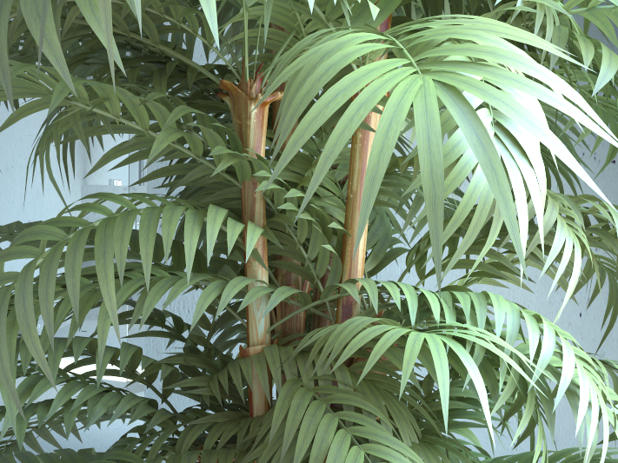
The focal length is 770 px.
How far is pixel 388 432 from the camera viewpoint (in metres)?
0.65

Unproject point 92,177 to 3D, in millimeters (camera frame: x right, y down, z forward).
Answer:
(-517, -129, 1873)

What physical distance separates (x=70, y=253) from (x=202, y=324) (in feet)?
0.81

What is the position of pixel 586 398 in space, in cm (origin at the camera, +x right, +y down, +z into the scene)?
(22, 13, 60)

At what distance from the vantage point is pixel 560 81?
1.12 feet

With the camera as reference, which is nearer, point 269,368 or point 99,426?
point 269,368

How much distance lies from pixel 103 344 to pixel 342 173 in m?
0.32

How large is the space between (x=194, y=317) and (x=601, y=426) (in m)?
1.51

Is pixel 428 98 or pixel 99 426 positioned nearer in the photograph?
pixel 428 98

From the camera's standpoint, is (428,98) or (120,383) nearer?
(428,98)

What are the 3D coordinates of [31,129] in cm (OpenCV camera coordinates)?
(-66, -24, 187)

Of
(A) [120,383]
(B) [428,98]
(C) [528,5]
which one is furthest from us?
(A) [120,383]

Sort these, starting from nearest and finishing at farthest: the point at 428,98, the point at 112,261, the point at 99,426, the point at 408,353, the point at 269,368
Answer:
the point at 428,98, the point at 408,353, the point at 112,261, the point at 269,368, the point at 99,426

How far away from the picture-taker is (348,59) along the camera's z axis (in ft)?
1.24

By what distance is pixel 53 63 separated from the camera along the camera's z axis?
40 cm

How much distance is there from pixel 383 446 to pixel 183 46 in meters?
1.42

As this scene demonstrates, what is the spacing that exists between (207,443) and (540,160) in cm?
43

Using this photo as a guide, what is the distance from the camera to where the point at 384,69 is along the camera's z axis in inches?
14.5

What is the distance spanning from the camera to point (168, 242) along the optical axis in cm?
63

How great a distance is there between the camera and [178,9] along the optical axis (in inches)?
27.5

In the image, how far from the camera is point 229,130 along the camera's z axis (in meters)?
0.70

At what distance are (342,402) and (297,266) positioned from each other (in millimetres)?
177

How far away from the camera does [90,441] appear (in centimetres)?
189
